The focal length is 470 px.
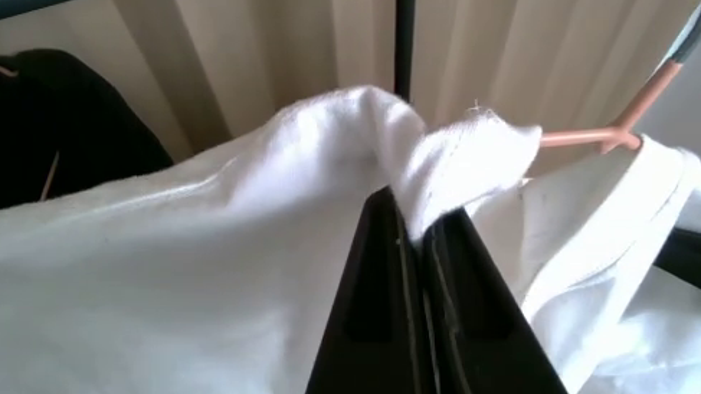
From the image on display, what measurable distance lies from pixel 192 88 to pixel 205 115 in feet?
0.19

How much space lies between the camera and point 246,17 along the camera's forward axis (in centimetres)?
66.1

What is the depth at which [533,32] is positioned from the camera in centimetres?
82.4

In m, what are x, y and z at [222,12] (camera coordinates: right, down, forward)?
(-0.171, -0.248, 0.644)

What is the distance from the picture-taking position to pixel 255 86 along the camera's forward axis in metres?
0.76

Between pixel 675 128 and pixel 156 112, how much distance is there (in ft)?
3.56

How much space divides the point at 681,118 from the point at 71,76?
1.15 metres

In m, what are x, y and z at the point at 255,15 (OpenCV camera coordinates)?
(-0.131, -0.252, 0.662)

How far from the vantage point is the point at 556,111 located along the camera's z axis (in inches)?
41.43

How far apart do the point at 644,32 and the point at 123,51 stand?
3.093 feet

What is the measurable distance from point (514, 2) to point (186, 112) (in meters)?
0.56

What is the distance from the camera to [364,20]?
72.8 cm

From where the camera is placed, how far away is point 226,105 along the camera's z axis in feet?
2.51

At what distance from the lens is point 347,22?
724 mm

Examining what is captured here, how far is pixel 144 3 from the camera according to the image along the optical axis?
601 millimetres

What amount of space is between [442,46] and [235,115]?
367 millimetres

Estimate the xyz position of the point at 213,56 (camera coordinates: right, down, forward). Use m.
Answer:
(-0.197, -0.203, 0.692)

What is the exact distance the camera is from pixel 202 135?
810 mm
